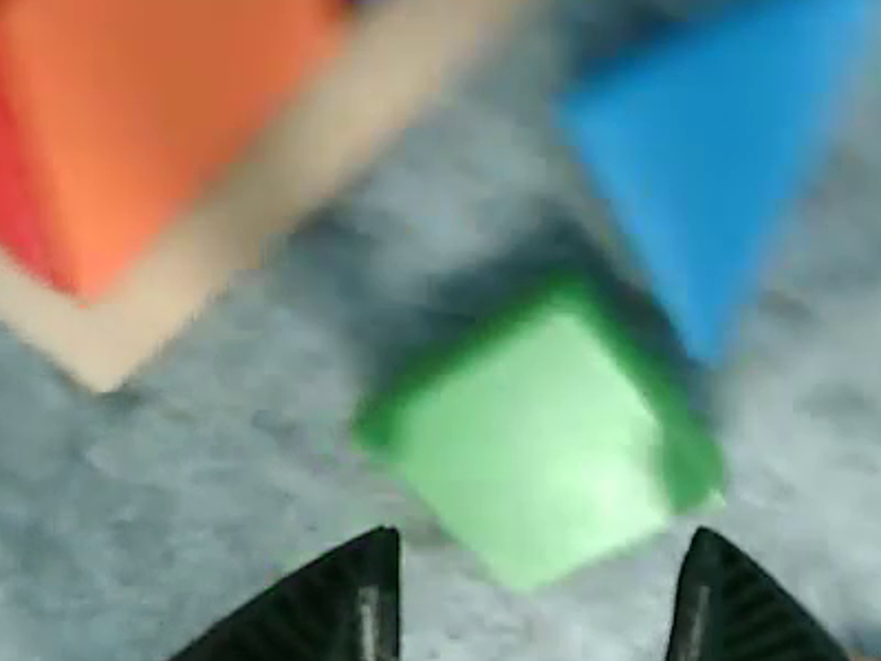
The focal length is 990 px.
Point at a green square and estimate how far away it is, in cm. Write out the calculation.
Position in the image: (545, 439)
Opposite edges: (432, 510), (665, 371)
Span in pixels = √((665 - 432)² + (510 - 371)²) = 271 px
Actual span ≈ 3.5 cm
Depth = focal length · actual span / span in pixels = 990 · 3.5 / 271 = 12.8 cm
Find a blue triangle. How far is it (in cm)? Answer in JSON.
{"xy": [701, 133], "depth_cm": 9.9}
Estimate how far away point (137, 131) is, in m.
0.105
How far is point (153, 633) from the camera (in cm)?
16.8
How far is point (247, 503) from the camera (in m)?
0.149
